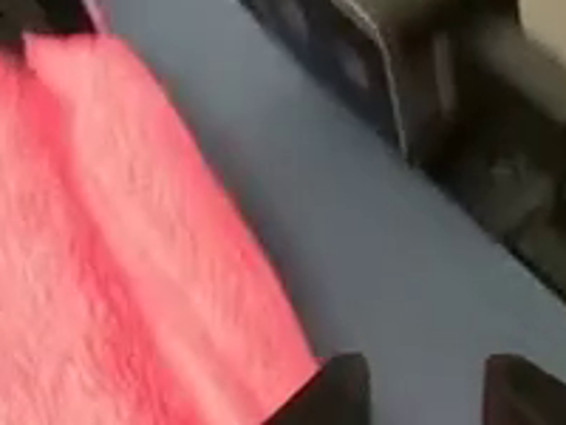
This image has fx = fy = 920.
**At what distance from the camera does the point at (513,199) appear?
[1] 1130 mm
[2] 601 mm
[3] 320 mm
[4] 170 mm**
[4] 170 mm

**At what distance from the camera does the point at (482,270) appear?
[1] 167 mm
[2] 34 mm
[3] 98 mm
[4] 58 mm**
[1] 167 mm

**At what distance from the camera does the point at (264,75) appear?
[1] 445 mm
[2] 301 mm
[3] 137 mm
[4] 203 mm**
[4] 203 mm

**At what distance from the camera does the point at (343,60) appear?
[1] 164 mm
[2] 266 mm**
[1] 164 mm

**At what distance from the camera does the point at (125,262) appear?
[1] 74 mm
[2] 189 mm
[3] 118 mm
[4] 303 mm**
[2] 189 mm

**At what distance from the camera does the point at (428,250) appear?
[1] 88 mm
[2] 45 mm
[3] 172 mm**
[3] 172 mm

